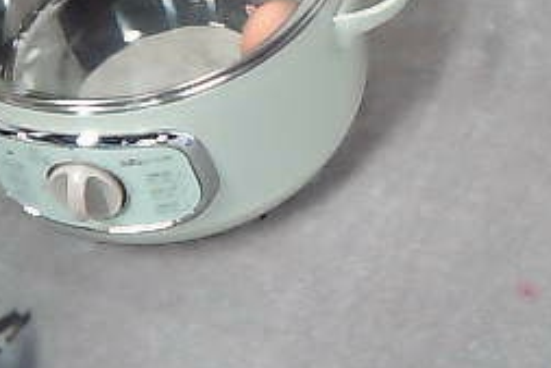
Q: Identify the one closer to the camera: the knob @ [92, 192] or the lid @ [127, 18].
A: The knob
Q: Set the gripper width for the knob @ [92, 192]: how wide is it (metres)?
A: Approx. 0.041 metres
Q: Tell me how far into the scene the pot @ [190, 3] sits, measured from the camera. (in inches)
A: Approx. 25.5 inches
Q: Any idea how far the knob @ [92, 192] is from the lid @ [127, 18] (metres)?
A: Approx. 0.184 metres
